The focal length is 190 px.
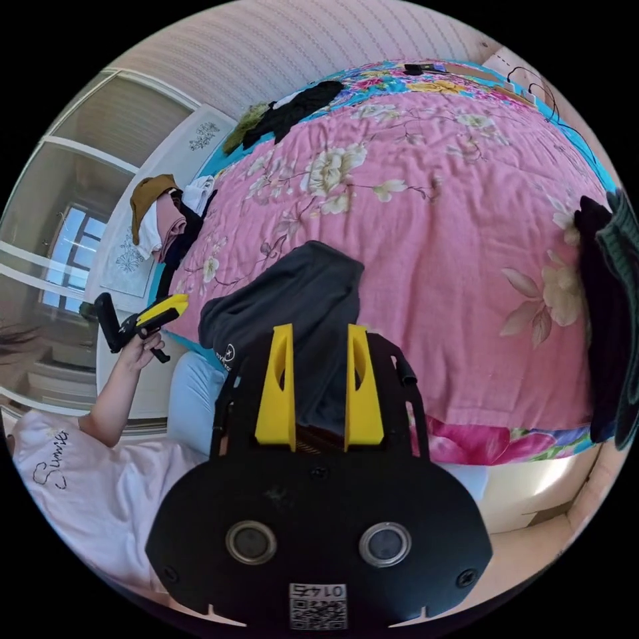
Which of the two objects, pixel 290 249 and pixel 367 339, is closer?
pixel 367 339

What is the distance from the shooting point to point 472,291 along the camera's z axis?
0.502ft

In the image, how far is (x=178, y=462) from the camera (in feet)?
0.668

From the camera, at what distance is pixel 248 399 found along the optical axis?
71 mm

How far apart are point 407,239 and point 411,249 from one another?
0.045 ft

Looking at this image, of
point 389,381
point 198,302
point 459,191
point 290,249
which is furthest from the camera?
point 198,302

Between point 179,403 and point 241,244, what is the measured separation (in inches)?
16.92

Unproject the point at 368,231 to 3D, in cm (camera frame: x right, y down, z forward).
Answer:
(6.3, -12.5, 22.5)

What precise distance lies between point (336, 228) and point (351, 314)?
13.9cm

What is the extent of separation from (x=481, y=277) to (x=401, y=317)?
102 millimetres

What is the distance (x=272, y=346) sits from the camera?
96mm

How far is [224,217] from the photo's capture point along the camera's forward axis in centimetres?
46.6

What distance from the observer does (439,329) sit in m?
0.167

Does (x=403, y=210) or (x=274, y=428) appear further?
(x=403, y=210)

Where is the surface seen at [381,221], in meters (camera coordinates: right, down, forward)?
(0.080, -0.138, 0.216)

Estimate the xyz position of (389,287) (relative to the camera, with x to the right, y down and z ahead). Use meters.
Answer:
(0.078, -0.045, 0.202)

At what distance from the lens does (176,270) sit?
0.613 metres

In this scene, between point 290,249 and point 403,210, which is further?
point 290,249

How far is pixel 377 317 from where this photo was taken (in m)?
0.204

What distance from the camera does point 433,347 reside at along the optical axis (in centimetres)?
16.8

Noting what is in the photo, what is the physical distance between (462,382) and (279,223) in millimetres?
387

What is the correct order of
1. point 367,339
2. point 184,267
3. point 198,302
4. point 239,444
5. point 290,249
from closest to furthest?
1. point 239,444
2. point 367,339
3. point 290,249
4. point 198,302
5. point 184,267

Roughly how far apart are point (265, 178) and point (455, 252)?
1.712 feet
